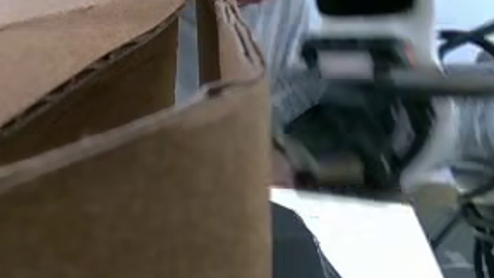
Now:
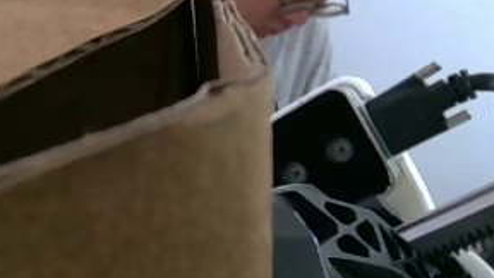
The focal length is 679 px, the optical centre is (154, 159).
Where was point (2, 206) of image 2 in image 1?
on the gripper
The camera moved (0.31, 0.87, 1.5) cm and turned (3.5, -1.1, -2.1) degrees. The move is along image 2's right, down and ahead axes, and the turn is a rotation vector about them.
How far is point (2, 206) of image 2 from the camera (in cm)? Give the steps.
In image 1: it moves with the camera, so can't triangulate
Depth: about 5.3 cm
